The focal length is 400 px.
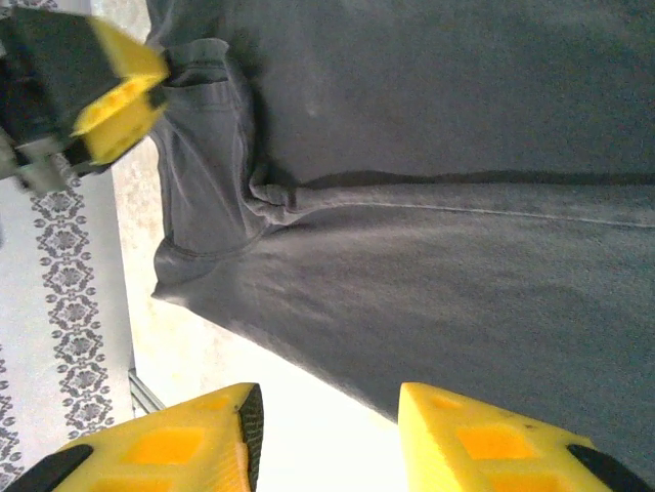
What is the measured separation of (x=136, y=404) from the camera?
0.710 meters

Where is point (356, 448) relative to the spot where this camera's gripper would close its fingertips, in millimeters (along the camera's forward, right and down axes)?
(177, 19, 98)

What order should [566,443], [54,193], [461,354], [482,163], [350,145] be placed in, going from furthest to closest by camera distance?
[54,193] → [350,145] → [461,354] → [482,163] → [566,443]

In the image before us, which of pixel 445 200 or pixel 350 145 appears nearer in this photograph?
pixel 445 200

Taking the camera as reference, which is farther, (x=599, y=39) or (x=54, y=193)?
(x=54, y=193)

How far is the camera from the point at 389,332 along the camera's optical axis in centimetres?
23.3

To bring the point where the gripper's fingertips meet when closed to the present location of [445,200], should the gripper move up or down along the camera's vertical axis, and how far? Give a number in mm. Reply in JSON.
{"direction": "up", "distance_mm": 59}

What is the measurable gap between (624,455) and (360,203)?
163 millimetres

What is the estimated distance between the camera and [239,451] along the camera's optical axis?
75 mm

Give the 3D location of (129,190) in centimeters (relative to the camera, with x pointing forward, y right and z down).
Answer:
(56.7, -28.1, -8.5)

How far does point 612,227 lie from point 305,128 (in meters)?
0.182

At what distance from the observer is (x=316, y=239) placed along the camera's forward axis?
0.883ft

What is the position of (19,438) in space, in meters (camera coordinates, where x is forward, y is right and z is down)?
(0.620, -0.478, 0.292)

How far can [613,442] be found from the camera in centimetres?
15.3

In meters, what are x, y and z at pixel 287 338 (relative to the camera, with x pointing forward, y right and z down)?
(0.314, -0.032, 0.069)

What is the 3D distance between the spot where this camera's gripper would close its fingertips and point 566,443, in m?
0.048

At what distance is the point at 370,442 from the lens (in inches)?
10.19

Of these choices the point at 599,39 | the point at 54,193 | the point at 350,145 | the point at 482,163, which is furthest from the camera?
the point at 54,193

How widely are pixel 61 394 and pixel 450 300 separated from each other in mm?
703

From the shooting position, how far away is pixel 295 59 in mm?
262

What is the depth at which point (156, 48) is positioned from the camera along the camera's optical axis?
0.415 m

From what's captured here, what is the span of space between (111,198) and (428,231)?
2.042 feet

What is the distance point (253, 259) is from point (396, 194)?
16.1 cm

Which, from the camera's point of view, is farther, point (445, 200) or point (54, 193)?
point (54, 193)

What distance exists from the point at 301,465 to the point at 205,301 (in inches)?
7.15

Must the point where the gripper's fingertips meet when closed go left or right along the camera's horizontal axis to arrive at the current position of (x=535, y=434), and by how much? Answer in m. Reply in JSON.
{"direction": "right", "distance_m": 0.034}

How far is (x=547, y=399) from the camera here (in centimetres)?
16.9
